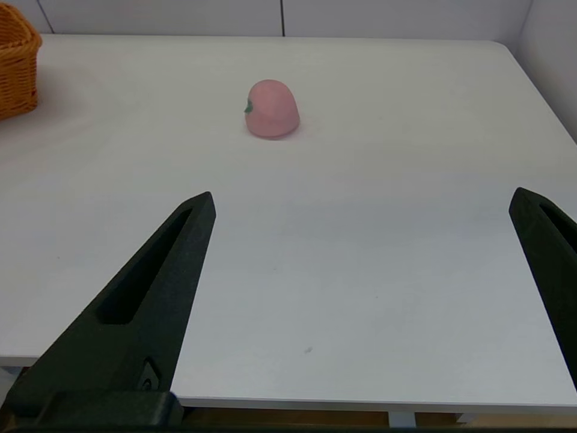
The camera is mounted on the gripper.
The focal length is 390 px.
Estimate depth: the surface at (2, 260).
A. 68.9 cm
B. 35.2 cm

B

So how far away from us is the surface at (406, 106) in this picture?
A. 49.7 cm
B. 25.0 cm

A

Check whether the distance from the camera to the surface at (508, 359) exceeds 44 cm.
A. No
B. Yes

A

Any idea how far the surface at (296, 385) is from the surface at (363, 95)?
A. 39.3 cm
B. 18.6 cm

A

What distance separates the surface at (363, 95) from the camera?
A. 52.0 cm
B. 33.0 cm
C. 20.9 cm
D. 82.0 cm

A

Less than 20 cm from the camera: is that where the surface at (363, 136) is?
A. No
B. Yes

A

